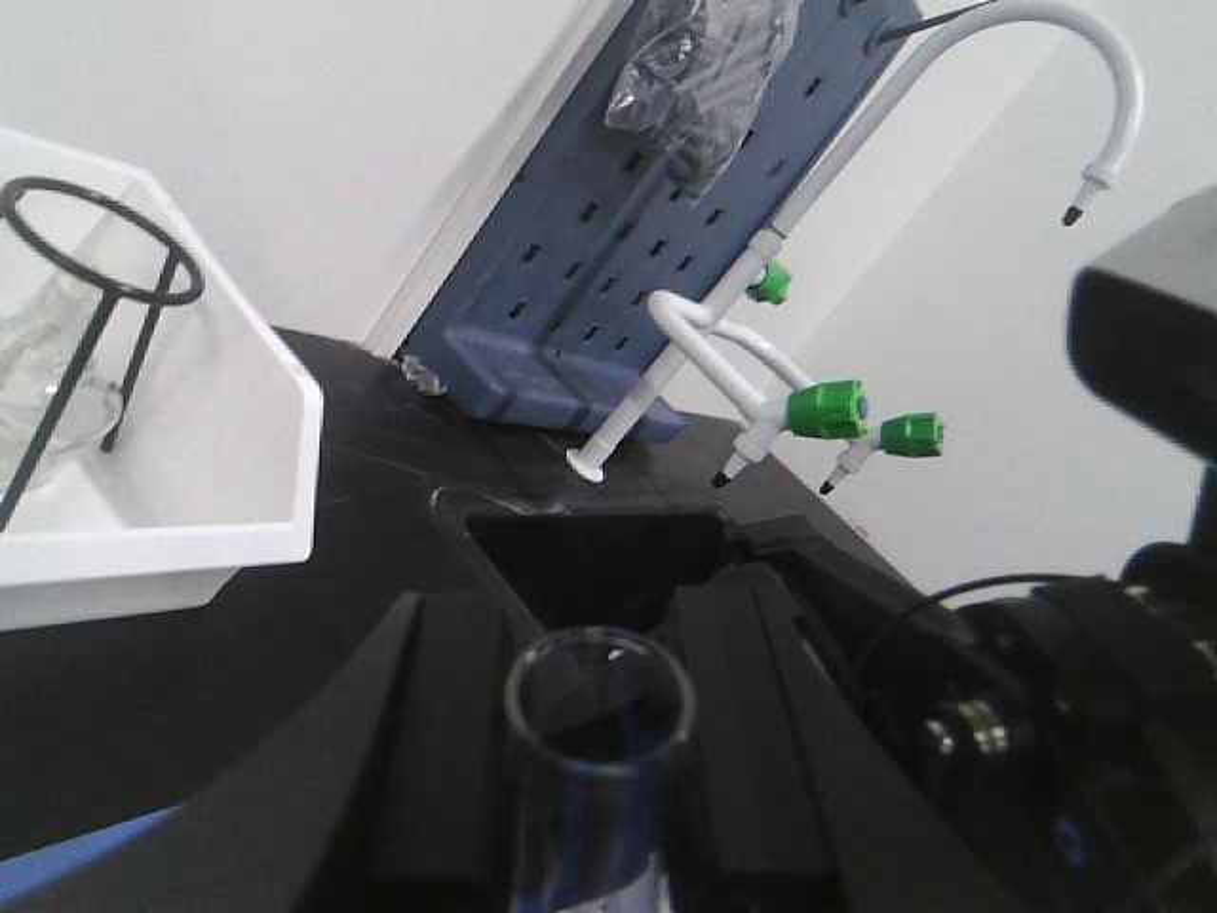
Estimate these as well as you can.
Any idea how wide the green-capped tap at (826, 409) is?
Around 52 mm

